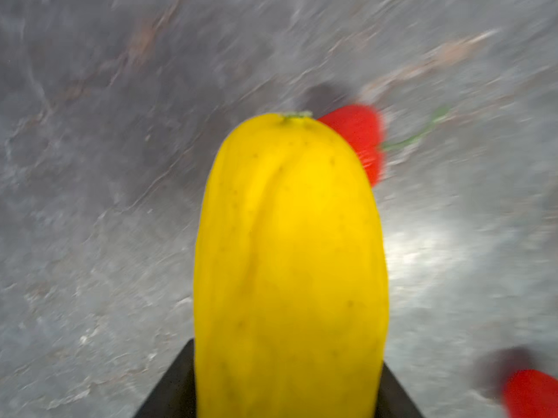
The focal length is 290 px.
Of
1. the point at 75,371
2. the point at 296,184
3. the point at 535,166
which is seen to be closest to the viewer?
the point at 296,184

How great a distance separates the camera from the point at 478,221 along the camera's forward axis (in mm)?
178

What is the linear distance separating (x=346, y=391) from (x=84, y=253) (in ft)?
0.56

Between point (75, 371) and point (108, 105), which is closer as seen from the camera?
point (108, 105)

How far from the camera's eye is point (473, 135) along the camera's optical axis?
166mm

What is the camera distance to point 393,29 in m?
0.15

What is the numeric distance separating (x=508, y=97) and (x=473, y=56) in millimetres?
30

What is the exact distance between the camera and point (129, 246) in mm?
173

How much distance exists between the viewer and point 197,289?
67 mm

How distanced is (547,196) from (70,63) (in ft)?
0.92

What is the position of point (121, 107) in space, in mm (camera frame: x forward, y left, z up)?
(154, 87, 53)

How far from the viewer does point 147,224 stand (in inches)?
6.71

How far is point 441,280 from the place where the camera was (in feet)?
0.61

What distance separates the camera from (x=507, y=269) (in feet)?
0.61

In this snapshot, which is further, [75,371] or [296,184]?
[75,371]

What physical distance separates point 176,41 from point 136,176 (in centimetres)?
7.3

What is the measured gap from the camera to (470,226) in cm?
17.9

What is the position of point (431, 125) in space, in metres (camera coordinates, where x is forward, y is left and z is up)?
(0.164, -0.085, 0.044)

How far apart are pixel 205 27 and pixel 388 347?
0.21 meters

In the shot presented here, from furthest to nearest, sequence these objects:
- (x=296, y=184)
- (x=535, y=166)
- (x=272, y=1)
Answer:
(x=535, y=166) > (x=272, y=1) > (x=296, y=184)

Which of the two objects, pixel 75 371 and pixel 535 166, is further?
pixel 75 371

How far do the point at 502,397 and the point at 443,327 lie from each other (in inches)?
2.65

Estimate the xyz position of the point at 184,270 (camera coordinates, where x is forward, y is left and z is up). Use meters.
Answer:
(0.178, 0.058, -0.035)
